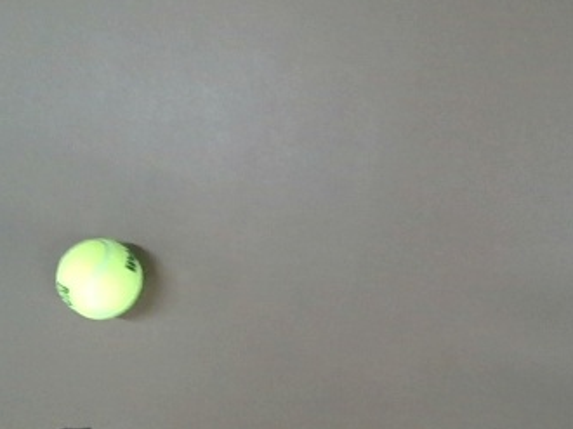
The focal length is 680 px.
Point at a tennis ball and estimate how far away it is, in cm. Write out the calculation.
Location: (99, 277)
Endpoints: (56, 278), (143, 278)
Size in the image = 143 - 56 = 87 px
Actual size ≈ 7.0 cm
Distance from the camera = focal length · actual size / size in the image = 680 · 7.0 / 87 = 54.7 cm
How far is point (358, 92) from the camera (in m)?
0.575
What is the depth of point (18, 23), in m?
0.614
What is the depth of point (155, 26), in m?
0.597
